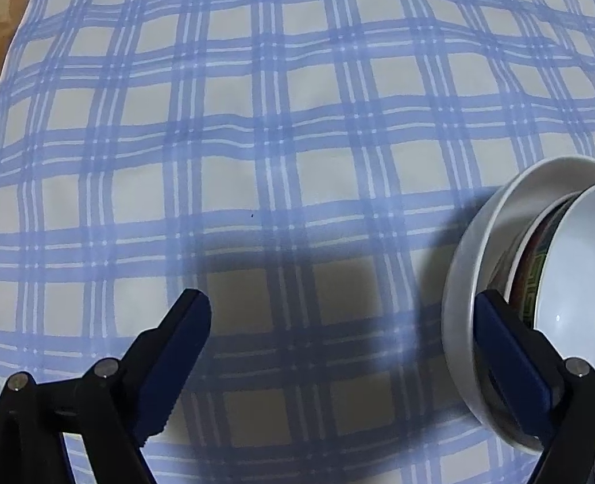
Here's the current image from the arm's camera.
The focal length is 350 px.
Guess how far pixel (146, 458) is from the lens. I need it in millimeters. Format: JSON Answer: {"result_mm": 148}
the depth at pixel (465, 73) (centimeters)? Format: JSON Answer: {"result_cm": 18.2}
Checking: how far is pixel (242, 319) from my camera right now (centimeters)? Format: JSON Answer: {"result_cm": 15.9}
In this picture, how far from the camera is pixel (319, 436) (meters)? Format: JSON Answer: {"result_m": 0.152}
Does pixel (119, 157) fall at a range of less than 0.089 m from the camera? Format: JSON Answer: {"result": false}
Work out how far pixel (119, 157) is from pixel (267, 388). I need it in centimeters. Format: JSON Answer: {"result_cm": 13.9}
